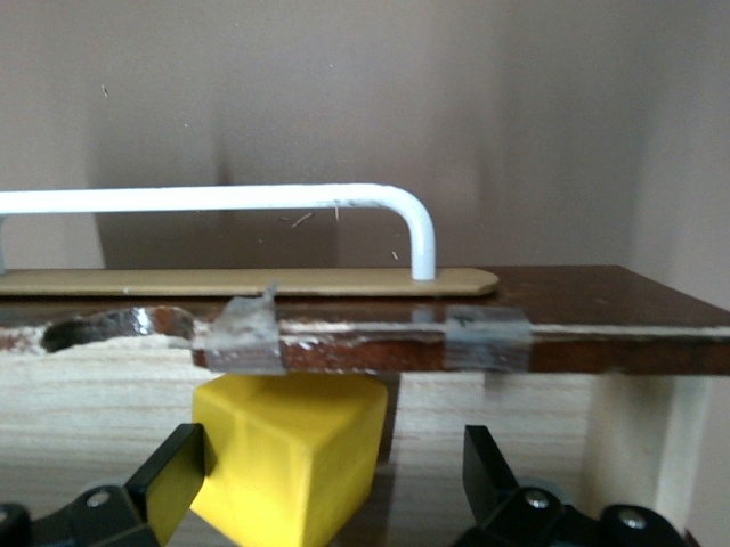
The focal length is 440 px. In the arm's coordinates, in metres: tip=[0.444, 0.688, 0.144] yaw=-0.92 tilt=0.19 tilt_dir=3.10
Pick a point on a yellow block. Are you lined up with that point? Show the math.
Yellow block: at (291, 462)
Where the gripper would land: (338, 435)
Error right in the image ≈ -0.008 m
Error up in the image ≈ 0.014 m (measured in the arm's xy plane; from this camera angle, the point appears below the landing spot)
Image right, in the arm's axes = (cos(yaw), sin(yaw)) = (cos(-0.92), sin(-0.92)) = (0.606, -0.796)
Image up, in the arm's axes = (-sin(yaw), cos(yaw)) = (0.796, 0.606)
Move = error right × image right + error up × image up = -0.008 × (0.606, -0.796) + 0.014 × (0.796, 0.606) = (0.006, 0.015) m
New position = tip + move = (0.444, 0.688) + (0.006, 0.015) = (0.450, 0.703) m
Length of the move = √(0.006² + 0.015²) = 0.016 m
Lined up (within 0.02 m)? 0.016 < 0.02, so yes
